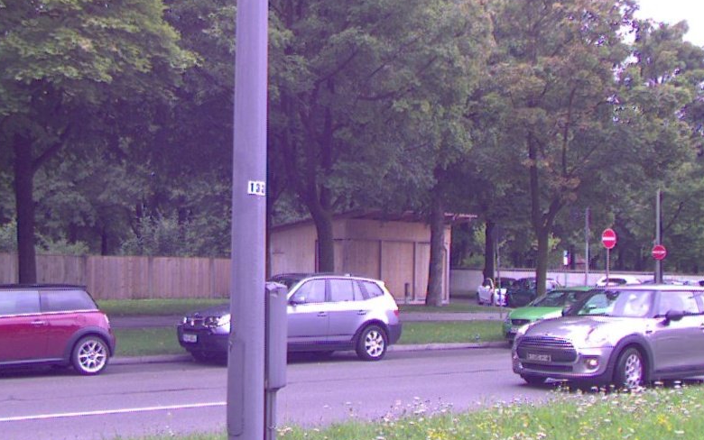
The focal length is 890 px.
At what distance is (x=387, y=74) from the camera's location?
61.2 feet

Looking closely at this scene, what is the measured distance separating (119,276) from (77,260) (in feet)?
6.77

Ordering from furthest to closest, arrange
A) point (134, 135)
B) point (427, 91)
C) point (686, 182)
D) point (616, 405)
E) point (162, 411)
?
point (686, 182) > point (134, 135) > point (427, 91) > point (162, 411) > point (616, 405)

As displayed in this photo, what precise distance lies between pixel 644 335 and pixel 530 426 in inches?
236

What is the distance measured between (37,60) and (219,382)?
11.2 meters

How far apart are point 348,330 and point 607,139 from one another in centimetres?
1058

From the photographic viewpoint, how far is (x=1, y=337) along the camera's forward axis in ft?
41.9

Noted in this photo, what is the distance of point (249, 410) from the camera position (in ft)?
29.9

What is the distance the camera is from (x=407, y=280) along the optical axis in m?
39.3

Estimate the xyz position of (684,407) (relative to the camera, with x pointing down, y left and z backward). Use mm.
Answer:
(1559, -2806, -8011)

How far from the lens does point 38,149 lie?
24.1 metres

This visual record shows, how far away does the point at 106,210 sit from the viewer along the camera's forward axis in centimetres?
7622

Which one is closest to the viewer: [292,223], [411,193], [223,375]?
[223,375]

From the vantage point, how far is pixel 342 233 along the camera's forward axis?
36836 mm

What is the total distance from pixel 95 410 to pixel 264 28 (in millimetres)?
6112

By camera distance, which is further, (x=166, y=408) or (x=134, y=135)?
(x=134, y=135)

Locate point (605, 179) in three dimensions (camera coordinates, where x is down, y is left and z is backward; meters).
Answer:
(-1.09, -7.25, -27.27)

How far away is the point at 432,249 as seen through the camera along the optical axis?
3396 cm

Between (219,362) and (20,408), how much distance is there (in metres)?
5.74

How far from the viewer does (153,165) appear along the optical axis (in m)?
29.6

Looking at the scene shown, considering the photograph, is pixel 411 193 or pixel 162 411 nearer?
pixel 162 411

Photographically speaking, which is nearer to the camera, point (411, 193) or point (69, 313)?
point (69, 313)

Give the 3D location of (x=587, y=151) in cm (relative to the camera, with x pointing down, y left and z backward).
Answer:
(-177, -635, -2572)
